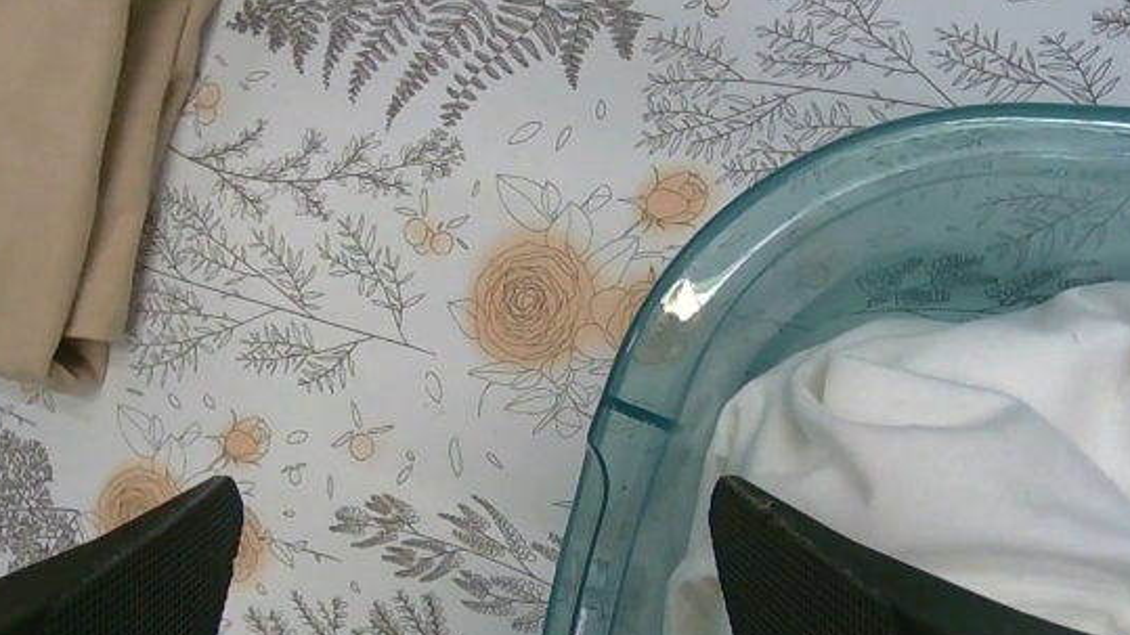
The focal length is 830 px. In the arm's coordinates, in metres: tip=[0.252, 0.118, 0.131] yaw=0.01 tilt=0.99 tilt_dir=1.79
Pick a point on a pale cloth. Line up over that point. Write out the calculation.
Pale cloth: at (975, 451)
Spot straight below the gripper: (592, 478)
Error right in the picture: about 0.092 m
Error up in the picture: about 0.007 m
Picture right, in the arm's axes = (cos(yaw), sin(yaw)) = (cos(0.01), sin(0.01)) = (1.000, 0.010)
Picture up, in the arm's axes = (-sin(yaw), cos(yaw)) = (-0.010, 1.000)
Move = error right * picture right + error up * picture up = 0.092 * (1.000, 0.010) + 0.007 * (-0.010, 1.000) = (0.092, 0.008) m
New position = tip + move = (0.252, 0.118) + (0.092, 0.008) = (0.344, 0.126) m
Distance to move = sqrt(0.092^2 + 0.008^2) = 0.092 m
Already lined up (within 0.02 m)? 0.092 >= 0.02, so no
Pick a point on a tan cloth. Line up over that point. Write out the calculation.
Tan cloth: at (7, 22)
Spot straight below the gripper: (592, 478)
Error right in the picture: about -0.214 m
Error up in the picture: about 0.171 m
Picture right, in the arm's axes = (cos(yaw), sin(yaw)) = (cos(0.01), sin(0.01)) = (1.000, 0.010)
Picture up, in the arm's axes = (-sin(yaw), cos(yaw)) = (-0.010, 1.000)
Move = error right * picture right + error up * picture up = -0.214 * (1.000, 0.010) + 0.171 * (-0.010, 1.000) = (-0.216, 0.169) m
New position = tip + move = (0.252, 0.118) + (-0.216, 0.169) = (0.036, 0.287) m
Distance to move = sqrt((-0.216)^2 + 0.169^2) = 0.274 m
Already lined up (within 0.02 m)? 0.274 >= 0.02, so no
